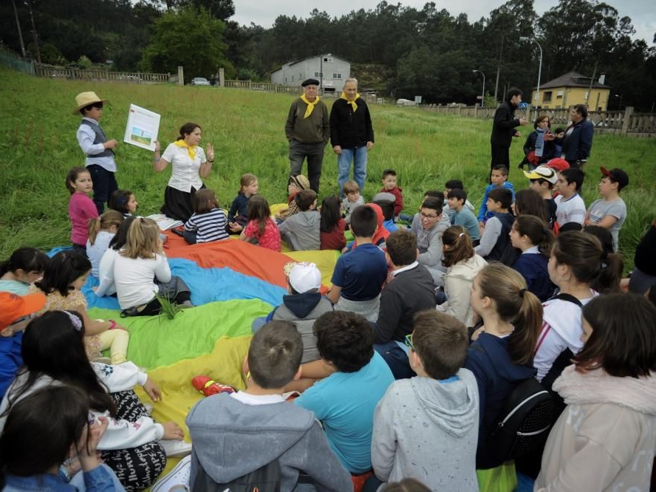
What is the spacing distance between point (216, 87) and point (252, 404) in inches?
1221

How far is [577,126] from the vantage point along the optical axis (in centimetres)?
689

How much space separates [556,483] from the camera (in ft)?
5.93

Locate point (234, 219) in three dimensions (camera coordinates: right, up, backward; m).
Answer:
(-1.44, 0.42, -6.40)

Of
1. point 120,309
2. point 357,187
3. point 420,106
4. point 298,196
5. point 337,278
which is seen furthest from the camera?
point 420,106

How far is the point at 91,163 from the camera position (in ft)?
19.3

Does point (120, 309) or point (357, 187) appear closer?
point (120, 309)

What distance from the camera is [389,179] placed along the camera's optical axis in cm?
691

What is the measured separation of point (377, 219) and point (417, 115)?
2234 centimetres

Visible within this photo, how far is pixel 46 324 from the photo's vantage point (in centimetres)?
223

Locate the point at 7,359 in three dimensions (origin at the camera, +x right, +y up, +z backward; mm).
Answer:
(-2036, -720, -2655)

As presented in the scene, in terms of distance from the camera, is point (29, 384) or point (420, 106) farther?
point (420, 106)

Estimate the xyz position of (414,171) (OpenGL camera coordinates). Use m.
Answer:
(1.98, 1.70, -9.30)

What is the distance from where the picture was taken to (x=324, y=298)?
3.32 m

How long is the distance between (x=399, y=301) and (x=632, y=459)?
1.61 meters

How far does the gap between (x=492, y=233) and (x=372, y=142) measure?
3742 millimetres

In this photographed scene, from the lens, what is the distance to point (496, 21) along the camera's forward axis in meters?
69.8

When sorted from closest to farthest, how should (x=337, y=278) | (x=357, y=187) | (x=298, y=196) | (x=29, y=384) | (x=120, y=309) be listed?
(x=29, y=384)
(x=337, y=278)
(x=120, y=309)
(x=298, y=196)
(x=357, y=187)

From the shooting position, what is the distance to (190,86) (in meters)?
26.9

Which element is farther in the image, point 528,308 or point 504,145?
point 504,145

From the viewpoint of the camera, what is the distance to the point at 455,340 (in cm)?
197

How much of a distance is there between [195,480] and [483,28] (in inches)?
3411

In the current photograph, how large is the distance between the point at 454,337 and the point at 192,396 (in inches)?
85.1
